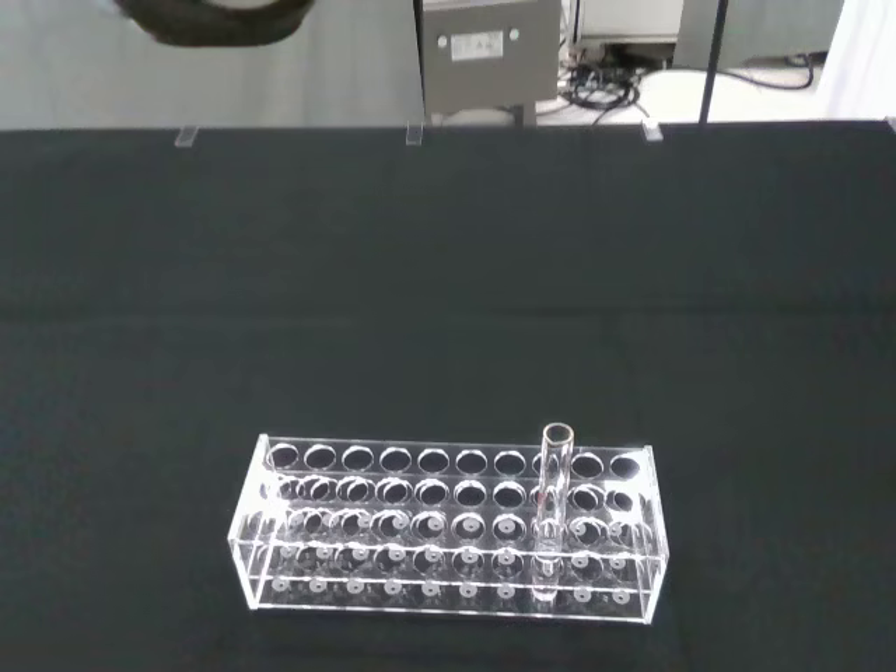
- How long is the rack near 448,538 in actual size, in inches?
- About 9.7 inches.
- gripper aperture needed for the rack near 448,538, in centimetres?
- About 10.4 centimetres.
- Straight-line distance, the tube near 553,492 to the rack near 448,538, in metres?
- About 0.074 metres.
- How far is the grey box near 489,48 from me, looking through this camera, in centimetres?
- About 189.8 centimetres.
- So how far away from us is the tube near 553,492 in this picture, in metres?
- About 0.474 metres.
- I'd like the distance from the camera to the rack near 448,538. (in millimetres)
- About 507 millimetres.
